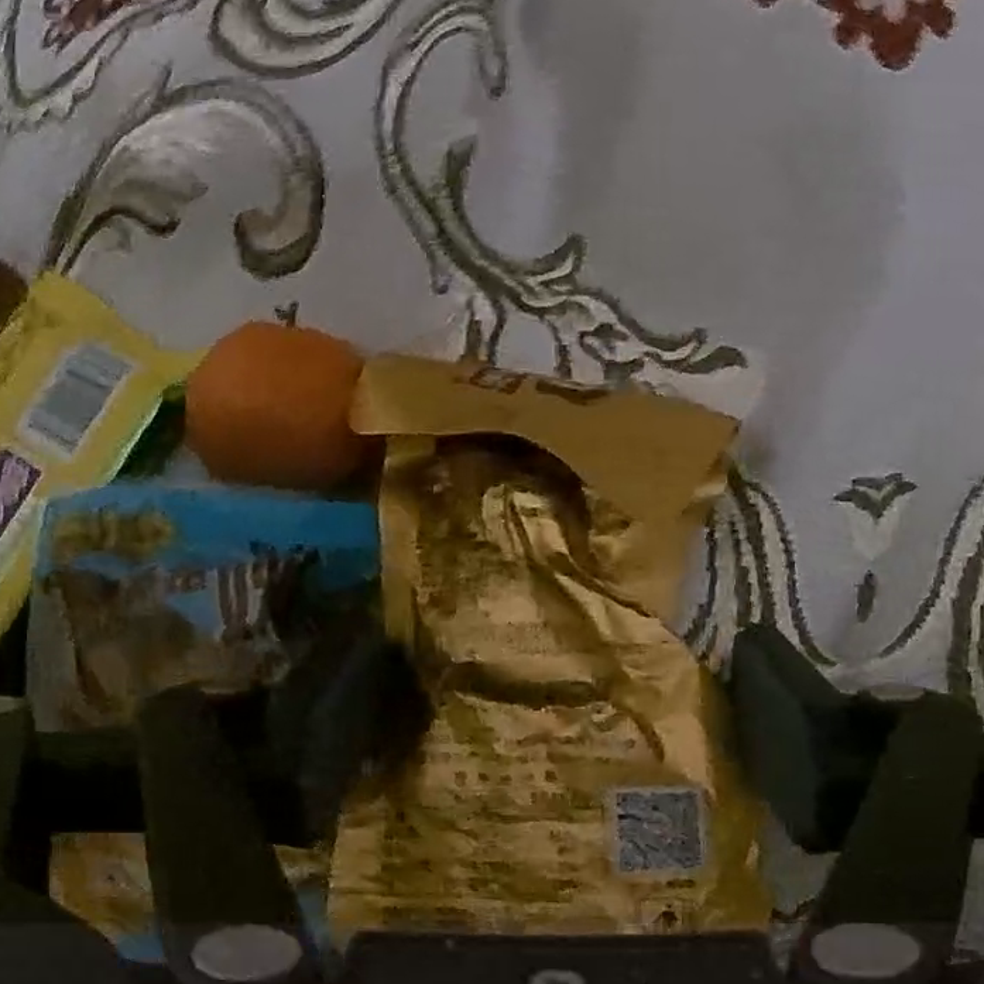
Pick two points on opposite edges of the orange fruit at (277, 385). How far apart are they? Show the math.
True span ~ 2.9 cm
Endpoints: (273, 486), (280, 325)
Span in pixels = sqrt((280 - 273)**2 + (486 - 325)**2) = 161 px
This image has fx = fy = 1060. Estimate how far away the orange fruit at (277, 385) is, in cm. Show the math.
Distance from the camera = focal length * true span / span in pixels = 1060 * 2.9 / 161 = 19.1 cm
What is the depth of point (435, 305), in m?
0.206
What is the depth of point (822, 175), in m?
0.181
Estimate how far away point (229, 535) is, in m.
0.173
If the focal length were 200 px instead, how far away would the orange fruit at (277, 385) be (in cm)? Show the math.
Distance from the camera = focal length * true span / span in pixels = 200 * 2.9 / 161 = 3.6 cm
